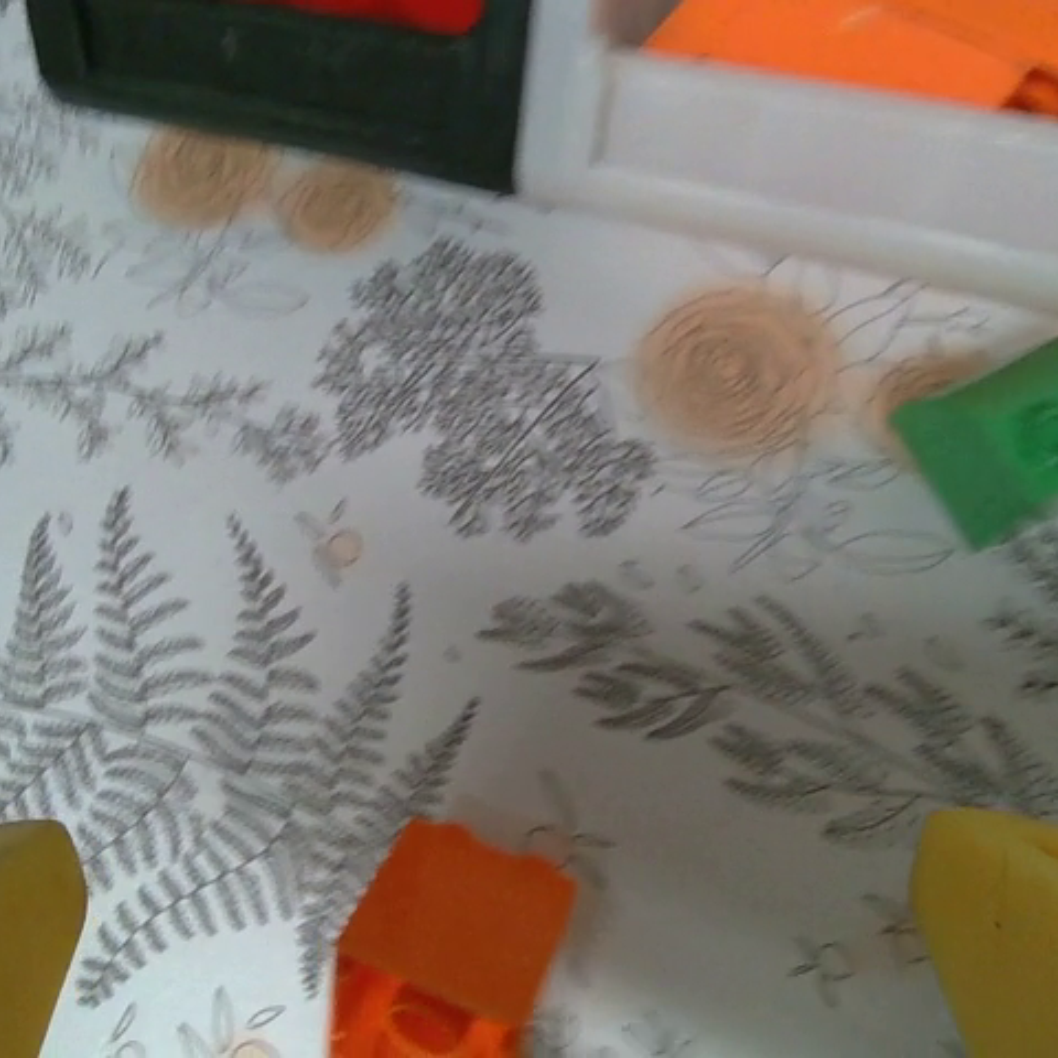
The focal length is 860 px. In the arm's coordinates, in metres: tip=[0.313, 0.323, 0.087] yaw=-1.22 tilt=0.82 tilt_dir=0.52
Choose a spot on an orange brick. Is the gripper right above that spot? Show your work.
Orange brick: at (444, 924)
Going straight down, the gripper lands at: (561, 856)
Gap right in the picture ≈ -0.018 m
Gap up in the picture ≈ -0.011 m
Picture right, in the arm's axes = (cos(yaw), sin(yaw)) = (cos(-1.22), sin(-1.22)) = (0.344, -0.939)
Picture up, in the arm's axes = (-sin(yaw), cos(yaw)) = (0.939, 0.344)
Move = gap right × picture right + gap up × picture up = -0.018 × (0.344, -0.939) + (-0.011) × (0.939, 0.344) = (-0.017, 0.013) m
Goal = tip + move = (0.313, 0.323) + (-0.017, 0.013) = (0.296, 0.336) m
Length of the move = √((-0.017)² + 0.013²) = 0.021 m
Lined up (within 0.02 m)? 0.021 ≥ 0.02, so no
